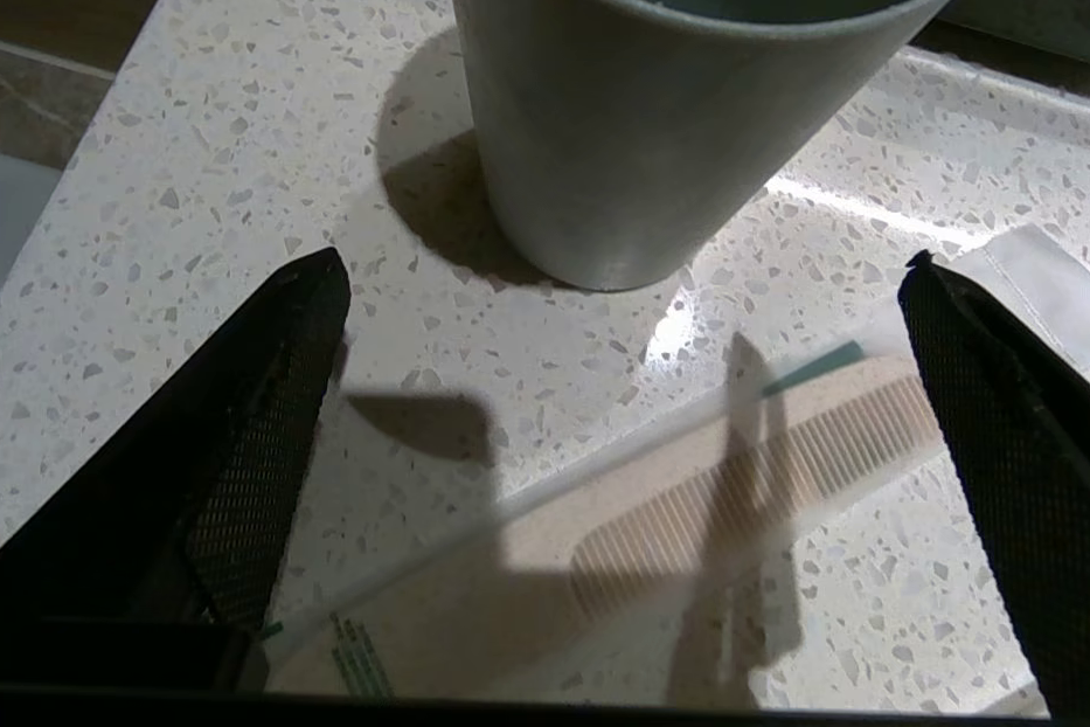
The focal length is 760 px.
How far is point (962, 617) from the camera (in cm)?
17.1
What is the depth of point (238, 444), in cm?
8.4
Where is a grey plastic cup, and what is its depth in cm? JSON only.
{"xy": [603, 76], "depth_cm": 9.2}
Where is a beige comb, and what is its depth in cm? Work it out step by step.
Pixel: (675, 520)
Edges: (572, 487), (631, 608)
Size in the image = sqrt((631 - 572)^2 + (608 - 487)^2) = 135 px
True size ≈ 2.9 cm
Depth = focal length * true size / size in the image = 760 * 2.9 / 135 = 16.3 cm
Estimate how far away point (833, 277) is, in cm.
19.5
